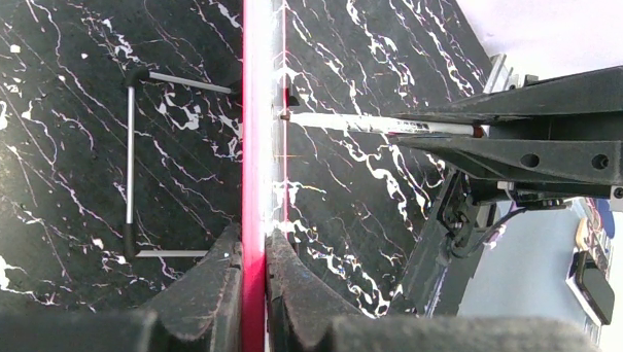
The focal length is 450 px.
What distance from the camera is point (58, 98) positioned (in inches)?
12.21

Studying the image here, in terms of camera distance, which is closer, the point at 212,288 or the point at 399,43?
the point at 212,288

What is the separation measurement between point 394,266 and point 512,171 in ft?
0.929

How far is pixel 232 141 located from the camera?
41.2cm

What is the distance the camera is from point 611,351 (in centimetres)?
92.9

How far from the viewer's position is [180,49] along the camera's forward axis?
1.276 feet

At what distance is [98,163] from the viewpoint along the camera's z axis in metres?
0.323

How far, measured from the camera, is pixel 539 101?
0.865ft

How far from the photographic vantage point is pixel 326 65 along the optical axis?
20.43 inches

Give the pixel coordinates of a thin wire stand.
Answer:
[131, 167]

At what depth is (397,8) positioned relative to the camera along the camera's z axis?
63.8cm

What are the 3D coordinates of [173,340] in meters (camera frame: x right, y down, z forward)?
(-0.013, 0.016, 0.041)

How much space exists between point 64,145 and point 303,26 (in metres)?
0.296

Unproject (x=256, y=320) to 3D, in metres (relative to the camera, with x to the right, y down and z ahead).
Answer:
(-0.014, 0.036, 0.108)

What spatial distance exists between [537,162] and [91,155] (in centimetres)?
29.9

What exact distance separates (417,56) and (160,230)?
460 mm

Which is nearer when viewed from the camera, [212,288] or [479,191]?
[212,288]

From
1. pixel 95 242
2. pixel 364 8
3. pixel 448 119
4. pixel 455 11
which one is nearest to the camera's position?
pixel 448 119
